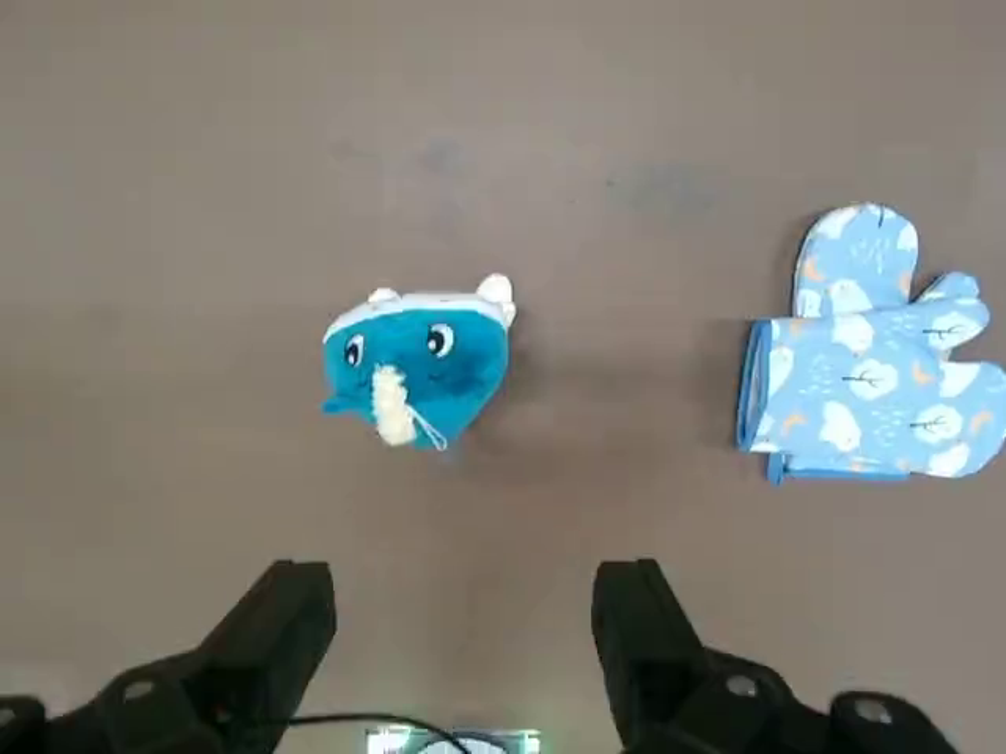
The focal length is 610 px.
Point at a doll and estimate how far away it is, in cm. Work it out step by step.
Pixel: (417, 363)
Edges: (324, 367), (508, 361)
Size in the image = √((508 − 324)² + (367 − 361)²) = 184 px
True size ≈ 13.4 cm
Distance = focal length × true size ÷ size in the image = 610 × 13.4 ÷ 184 = 44.4 cm
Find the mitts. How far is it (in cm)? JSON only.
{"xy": [873, 369], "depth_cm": 55.8}
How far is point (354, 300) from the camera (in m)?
0.58
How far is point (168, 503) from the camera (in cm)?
63.4
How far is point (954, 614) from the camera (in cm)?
65.4
